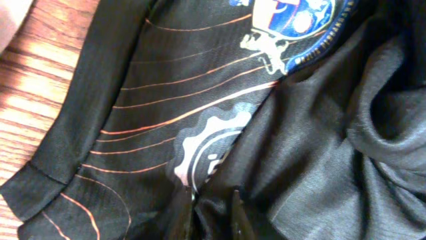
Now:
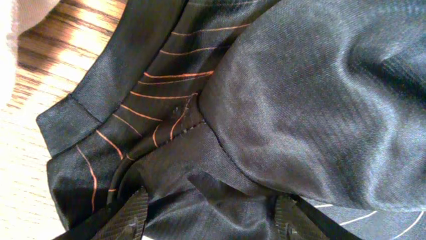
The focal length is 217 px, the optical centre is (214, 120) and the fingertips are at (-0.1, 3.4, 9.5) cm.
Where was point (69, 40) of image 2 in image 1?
[16, 86]
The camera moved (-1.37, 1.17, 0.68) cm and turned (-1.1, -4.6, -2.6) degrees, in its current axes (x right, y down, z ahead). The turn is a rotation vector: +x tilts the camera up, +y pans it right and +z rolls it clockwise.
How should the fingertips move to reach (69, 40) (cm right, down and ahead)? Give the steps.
Same point in image 1: (16, 86)
Lens distortion: small
Corrected for the turn = (16, 86) rotated by (1.1, 4.6, 2.6) degrees = (47, 76)
Parallax in y = 76 − 40 = 36 px
Pixels from centre = 76 − 120 = -44 px
Depth = (focal length × move down − pixels from centre × move ahead) / parallax = (217 × 1.17 − (-44) × 0.68) / 36 = (253.89 − (-29.92)) / 36 = 283.81 / 36 = 7.9 cm
Right of the camera = (x − centre x) × depth / focal length = (69 − 214) × 7.9 / 217 = -5.3 cm
Down from the camera = (y − centre y) × depth / focal length = (40 − 120) × 7.9 / 217 = -2.9 cm
Offset = (right, down, depth) − fingertips = (-5.3, -2.9, 7.9) − (-0.1, 3.4, 9.5) = (-5.2, -6.3, -1.6) cm
Between the fingers? no
